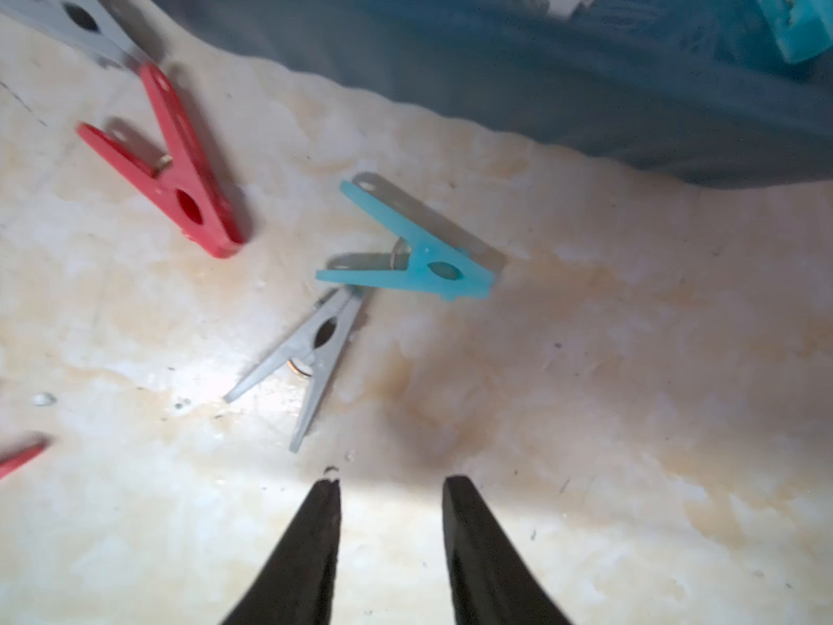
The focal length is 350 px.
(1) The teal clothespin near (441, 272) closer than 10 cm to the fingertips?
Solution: yes
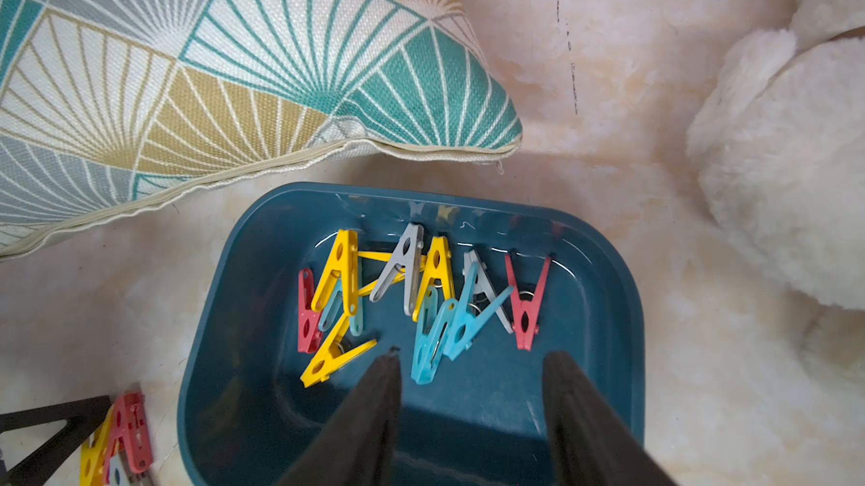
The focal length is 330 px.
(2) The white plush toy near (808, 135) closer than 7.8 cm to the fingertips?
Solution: no
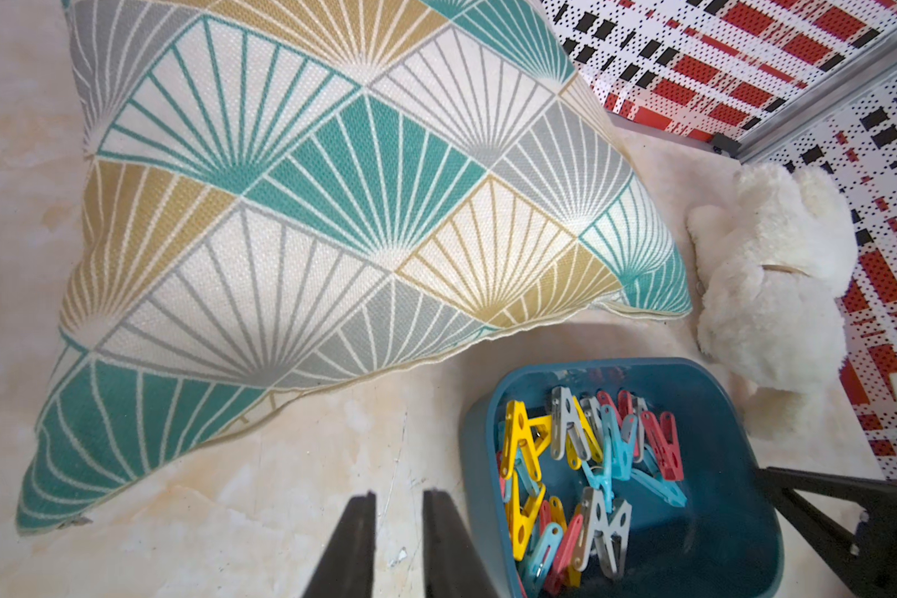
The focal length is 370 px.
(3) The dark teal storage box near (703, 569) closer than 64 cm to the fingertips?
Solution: yes
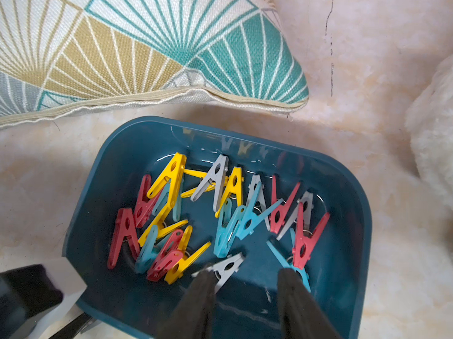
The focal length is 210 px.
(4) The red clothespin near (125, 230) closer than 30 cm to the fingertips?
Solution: yes
